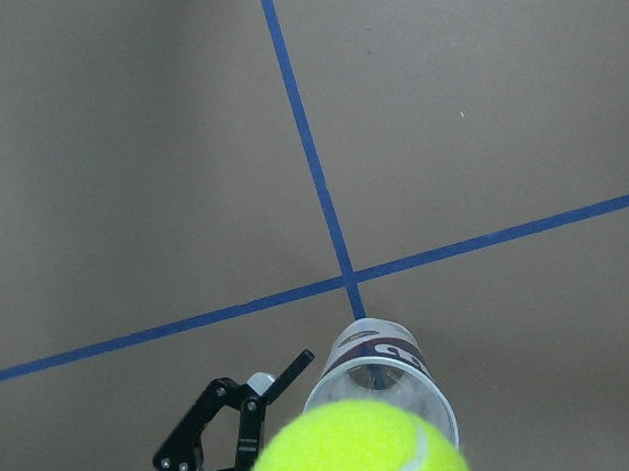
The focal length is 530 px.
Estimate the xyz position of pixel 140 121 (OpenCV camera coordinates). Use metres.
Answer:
(-0.160, -0.105, 0.488)

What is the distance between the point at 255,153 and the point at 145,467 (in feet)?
0.990

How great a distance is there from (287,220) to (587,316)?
0.266 m

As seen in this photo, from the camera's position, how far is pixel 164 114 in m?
0.485

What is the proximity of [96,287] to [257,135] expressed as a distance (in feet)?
0.672

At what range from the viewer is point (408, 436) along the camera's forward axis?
12.4cm

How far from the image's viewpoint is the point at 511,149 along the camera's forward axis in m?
0.448

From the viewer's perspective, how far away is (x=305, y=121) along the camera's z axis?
0.470 metres

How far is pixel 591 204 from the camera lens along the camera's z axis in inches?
17.25

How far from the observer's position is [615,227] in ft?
1.427

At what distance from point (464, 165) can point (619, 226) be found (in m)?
0.136

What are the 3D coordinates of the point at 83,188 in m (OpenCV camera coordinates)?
(-0.214, -0.043, 0.492)

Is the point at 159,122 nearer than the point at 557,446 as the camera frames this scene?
No

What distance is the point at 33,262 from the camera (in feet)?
1.623

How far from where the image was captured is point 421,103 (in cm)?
45.8

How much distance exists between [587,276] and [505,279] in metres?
0.066

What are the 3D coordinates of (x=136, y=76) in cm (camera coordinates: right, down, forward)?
(-16.4, -14.6, 49.0)

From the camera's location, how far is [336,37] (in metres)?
0.470

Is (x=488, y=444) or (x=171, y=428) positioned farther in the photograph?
(x=171, y=428)

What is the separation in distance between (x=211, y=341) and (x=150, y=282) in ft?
0.258

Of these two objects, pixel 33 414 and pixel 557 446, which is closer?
pixel 557 446
